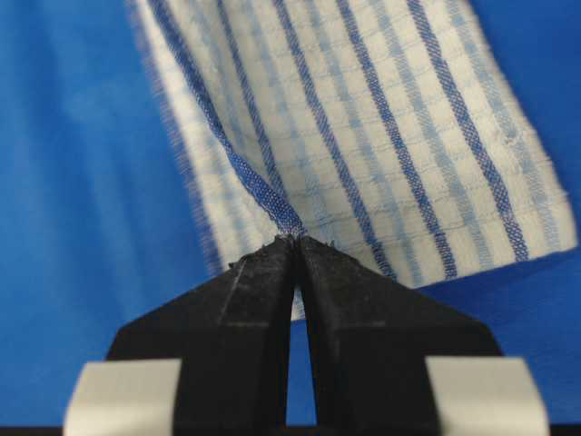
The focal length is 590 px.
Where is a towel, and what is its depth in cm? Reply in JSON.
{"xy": [391, 136], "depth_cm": 23.8}
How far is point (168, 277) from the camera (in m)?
0.24
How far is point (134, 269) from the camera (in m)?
0.25
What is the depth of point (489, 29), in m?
0.24
